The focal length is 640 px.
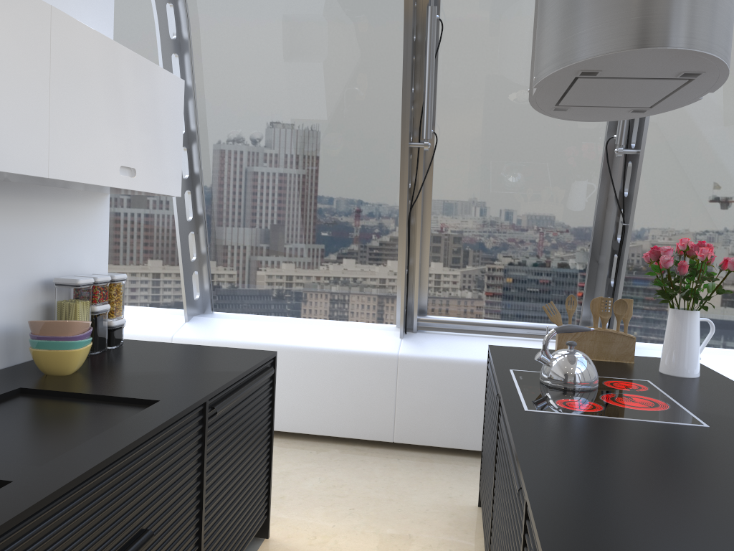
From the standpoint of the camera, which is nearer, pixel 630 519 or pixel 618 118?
pixel 630 519

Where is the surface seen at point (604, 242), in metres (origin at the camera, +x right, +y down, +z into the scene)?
(1.51, -0.21, 4.03)

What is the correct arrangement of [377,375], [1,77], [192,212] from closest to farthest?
[1,77] → [377,375] → [192,212]

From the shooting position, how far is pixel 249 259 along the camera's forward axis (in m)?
4.60

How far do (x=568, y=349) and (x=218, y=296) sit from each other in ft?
9.67

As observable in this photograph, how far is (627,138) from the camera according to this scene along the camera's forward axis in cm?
371

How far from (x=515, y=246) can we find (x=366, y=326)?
3.86 ft

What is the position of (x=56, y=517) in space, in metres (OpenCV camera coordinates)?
(-0.64, 0.49, 1.30)

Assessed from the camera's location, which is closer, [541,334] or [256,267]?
[541,334]

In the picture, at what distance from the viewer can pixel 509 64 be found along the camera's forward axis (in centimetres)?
388

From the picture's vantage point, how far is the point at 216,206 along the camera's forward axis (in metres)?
4.50

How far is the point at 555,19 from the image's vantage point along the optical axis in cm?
202

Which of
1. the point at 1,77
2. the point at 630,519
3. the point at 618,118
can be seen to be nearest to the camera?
the point at 630,519

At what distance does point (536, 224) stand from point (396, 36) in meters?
1.50

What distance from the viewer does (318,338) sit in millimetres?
4283

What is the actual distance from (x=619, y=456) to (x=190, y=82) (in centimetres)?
358

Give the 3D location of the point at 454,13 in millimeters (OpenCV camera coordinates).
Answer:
(529, -1573, 3828)

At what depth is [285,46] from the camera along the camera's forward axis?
13.3 ft

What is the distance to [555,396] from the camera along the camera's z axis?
7.42 feet

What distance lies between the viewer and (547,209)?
414 centimetres

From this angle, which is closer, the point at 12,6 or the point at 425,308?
the point at 12,6

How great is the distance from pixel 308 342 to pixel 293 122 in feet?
4.80

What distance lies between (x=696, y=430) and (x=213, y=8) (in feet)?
11.8
